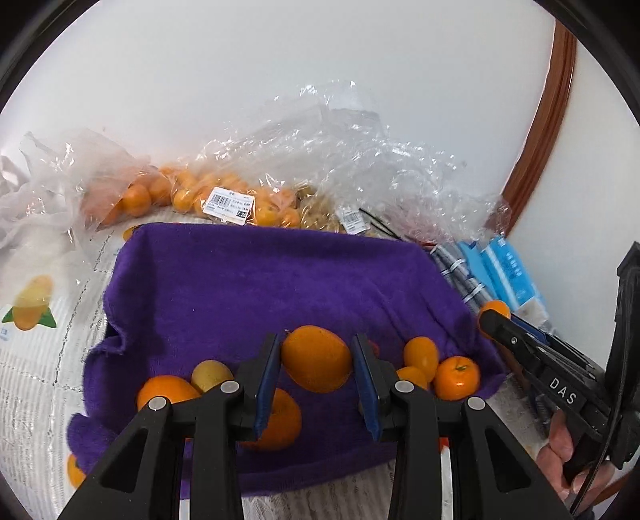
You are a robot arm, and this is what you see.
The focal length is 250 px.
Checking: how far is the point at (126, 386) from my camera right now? around 103 mm
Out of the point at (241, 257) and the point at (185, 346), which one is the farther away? the point at (241, 257)
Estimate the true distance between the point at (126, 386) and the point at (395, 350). around 213 mm
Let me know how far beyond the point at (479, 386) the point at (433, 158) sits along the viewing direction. around 139 mm
